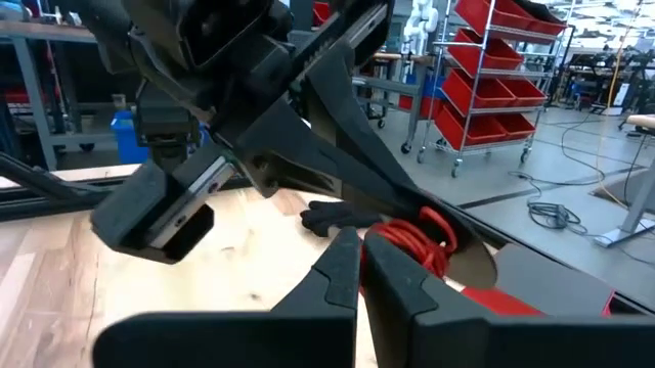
Input: How far away does the surface at (262,241) sit from the point where this was shot (centimeters)? No need to be exact. Digits only.
Output: 42
Input: What's the depth of the surface at (585,286) in this frame (centimeters)? No need to be exact. Digits only.
Output: 29
Input: For my depth test, please say which of the surface at (444,193) and the surface at (297,238) is the farther object.
Output: surface at (444,193)
Input: How far is the surface at (229,158) from where the picture was taken (centimeters)? No need to be exact. Digits only.
Output: 15
Input: Estimate depth: the surface at (436,246). I need it in centimeters. No need to be exact. Digits only.
Output: 13
Input: At what distance from the camera does the surface at (237,83) appear (centimeters)? No need to be exact. Digits only.
Output: 14
